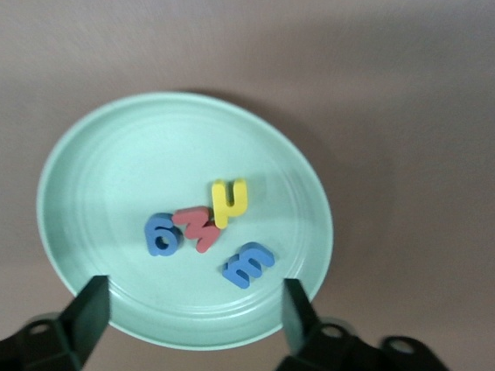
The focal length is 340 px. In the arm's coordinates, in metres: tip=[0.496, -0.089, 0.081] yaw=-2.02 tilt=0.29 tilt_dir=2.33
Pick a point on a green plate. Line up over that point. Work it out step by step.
Green plate: at (148, 154)
Where the gripper would land: (214, 222)
Gap right in the image ≈ -0.045 m
Gap up in the image ≈ 0.046 m
Image right, in the arm's axes = (cos(yaw), sin(yaw)) = (cos(-2.02), sin(-2.02)) = (-0.434, -0.901)
Image up, in the arm's axes = (-sin(yaw), cos(yaw)) = (0.901, -0.434)
Move = gap right × image right + gap up × image up = -0.045 × (-0.434, -0.901) + 0.046 × (0.901, -0.434) = (0.061, 0.021) m
New position = tip + move = (0.496, -0.089) + (0.061, 0.021) = (0.557, -0.068) m
Length of the move = √(0.061² + 0.021²) = 0.065 m
Lined up before the move (within 0.02 m)? 0.065 ≥ 0.02, so no
